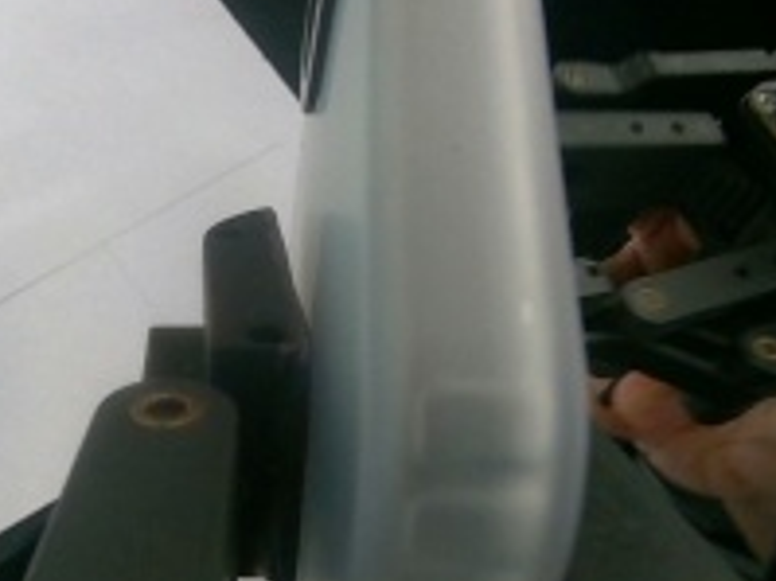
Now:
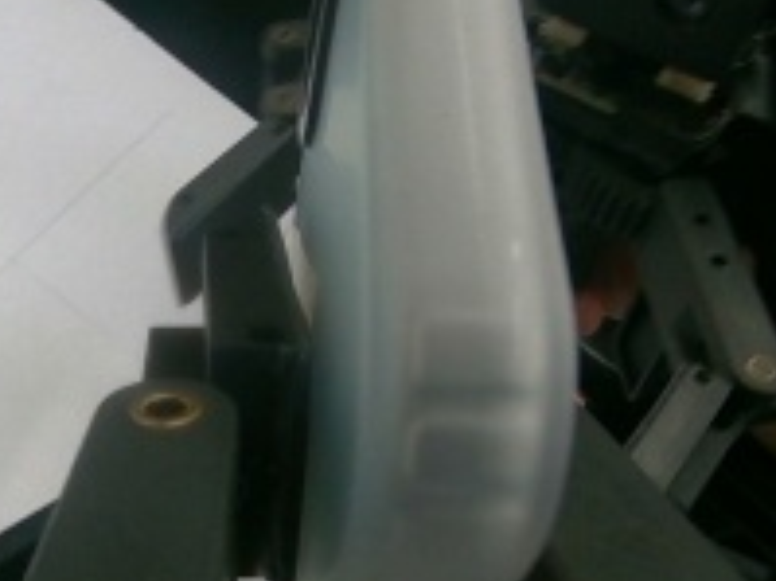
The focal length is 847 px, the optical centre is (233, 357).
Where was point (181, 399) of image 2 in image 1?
on the gripper
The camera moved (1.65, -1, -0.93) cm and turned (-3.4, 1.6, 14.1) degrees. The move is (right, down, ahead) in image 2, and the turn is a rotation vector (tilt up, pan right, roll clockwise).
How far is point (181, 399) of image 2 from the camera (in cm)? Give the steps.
Same point in image 1: it moves with the camera, so can't triangulate
Depth ≈ 8.2 cm
